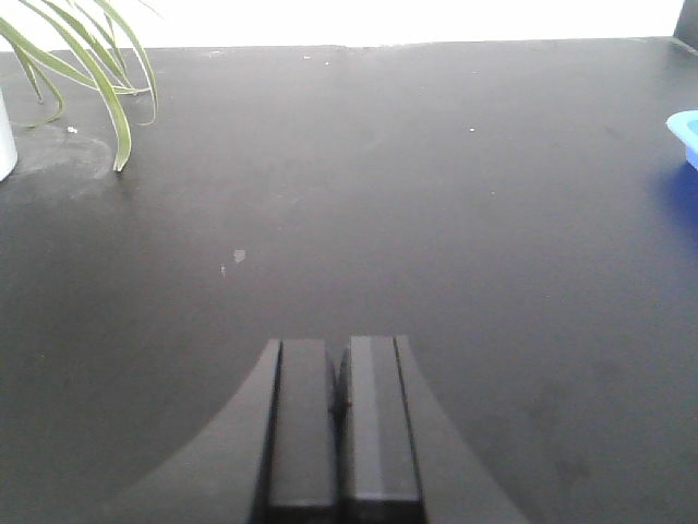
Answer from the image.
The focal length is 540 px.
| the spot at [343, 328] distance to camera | 314 millimeters |
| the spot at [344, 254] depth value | 372 millimeters |
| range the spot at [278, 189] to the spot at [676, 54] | 587 millimeters |
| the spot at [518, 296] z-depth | 333 millimeters |
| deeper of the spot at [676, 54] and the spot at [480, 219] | the spot at [676, 54] |
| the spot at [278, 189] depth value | 446 millimeters |
